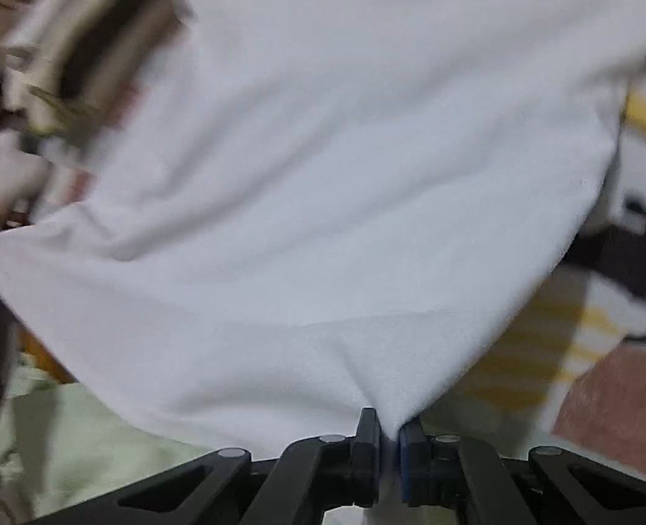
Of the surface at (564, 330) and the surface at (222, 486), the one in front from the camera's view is the surface at (222, 486).
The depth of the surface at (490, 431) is 20.5 cm.
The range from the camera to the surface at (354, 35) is 33.7 cm.
